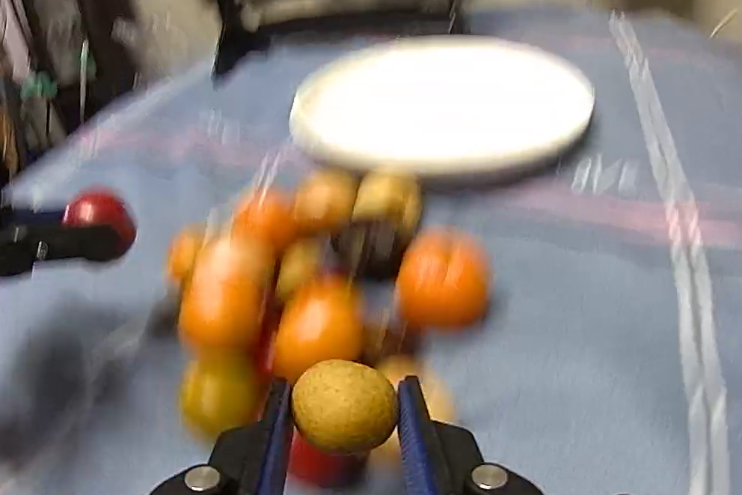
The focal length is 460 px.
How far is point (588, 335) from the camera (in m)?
0.20
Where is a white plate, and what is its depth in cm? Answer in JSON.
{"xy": [426, 108], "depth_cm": 39.9}
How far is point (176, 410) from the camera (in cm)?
21.5
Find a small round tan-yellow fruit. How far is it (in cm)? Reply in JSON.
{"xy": [343, 405], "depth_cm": 10.9}
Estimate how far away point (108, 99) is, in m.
1.51
